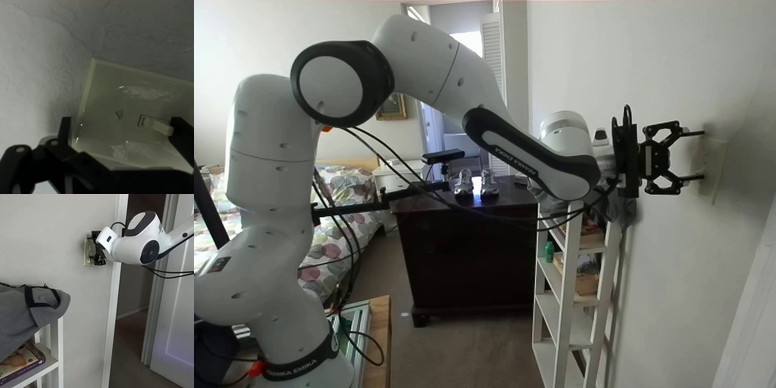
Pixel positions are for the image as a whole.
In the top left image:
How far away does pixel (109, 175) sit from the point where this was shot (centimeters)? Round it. about 8 cm
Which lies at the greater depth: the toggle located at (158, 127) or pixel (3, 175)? the toggle located at (158, 127)
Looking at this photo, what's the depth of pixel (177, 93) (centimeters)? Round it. about 16 cm
